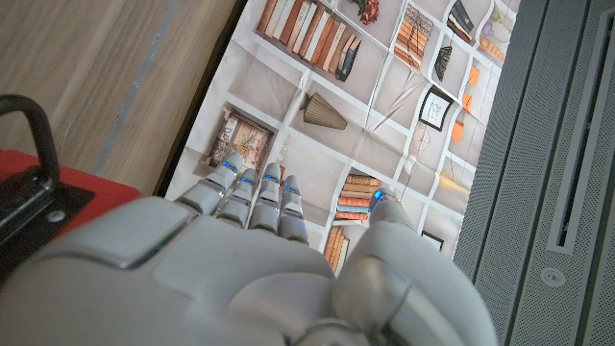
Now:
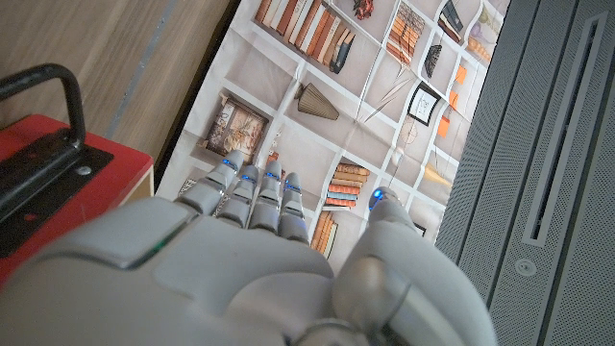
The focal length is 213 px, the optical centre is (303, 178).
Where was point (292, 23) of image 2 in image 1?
[295, 32]
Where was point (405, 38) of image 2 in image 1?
[414, 42]
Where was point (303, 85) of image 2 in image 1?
[308, 94]
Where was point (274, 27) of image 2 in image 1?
[277, 37]
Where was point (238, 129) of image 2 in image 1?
[242, 143]
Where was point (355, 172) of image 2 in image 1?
[365, 183]
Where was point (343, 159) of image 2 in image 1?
[353, 169]
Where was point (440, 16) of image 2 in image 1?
[449, 17]
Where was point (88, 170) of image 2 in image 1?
[61, 215]
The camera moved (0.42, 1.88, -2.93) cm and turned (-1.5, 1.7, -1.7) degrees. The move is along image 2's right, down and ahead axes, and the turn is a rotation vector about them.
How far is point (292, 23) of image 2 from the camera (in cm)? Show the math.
Same point in image 1: (295, 32)
Lens distortion: small, but non-square pixels can throw off triangulation
Depth by eye ≈ 55.4 cm
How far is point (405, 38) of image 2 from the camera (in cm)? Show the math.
Same point in image 1: (414, 42)
Lens distortion: small, but non-square pixels can throw off triangulation
Depth by eye ≈ 67.3 cm
